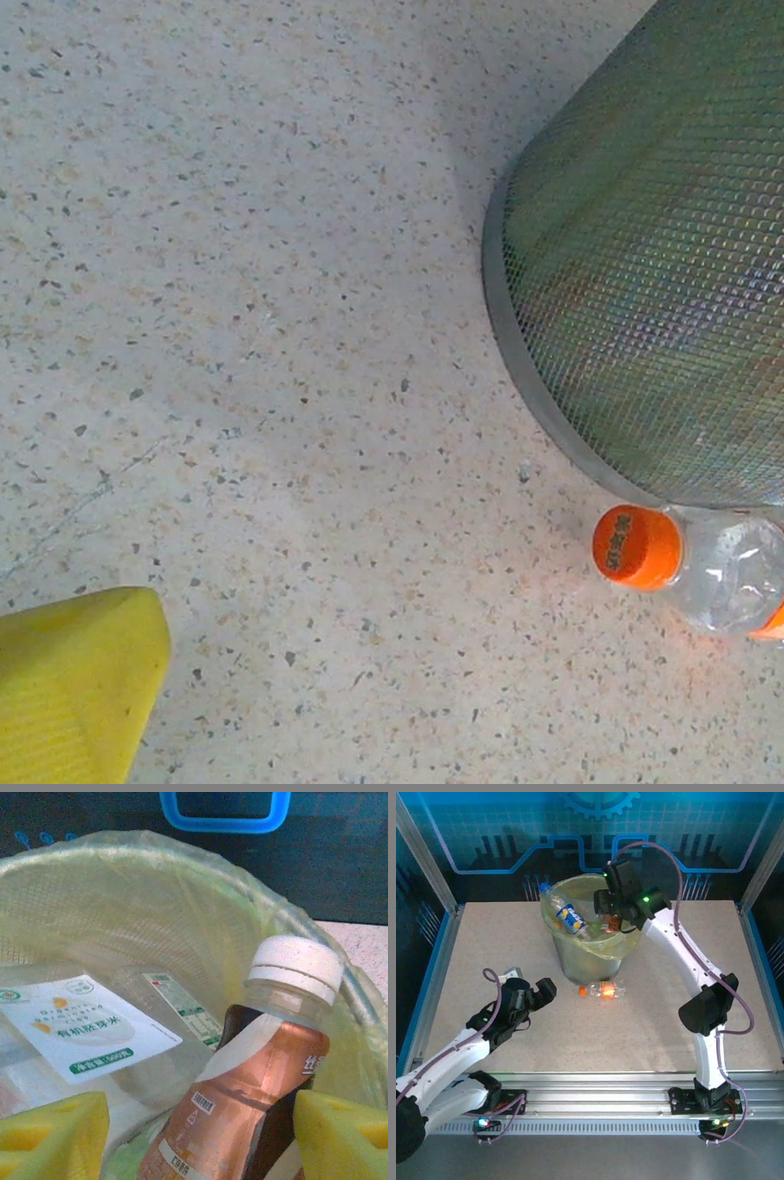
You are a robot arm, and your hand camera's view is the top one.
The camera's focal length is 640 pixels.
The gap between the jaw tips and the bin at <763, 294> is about 14 centimetres.
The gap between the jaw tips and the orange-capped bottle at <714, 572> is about 19 centimetres.
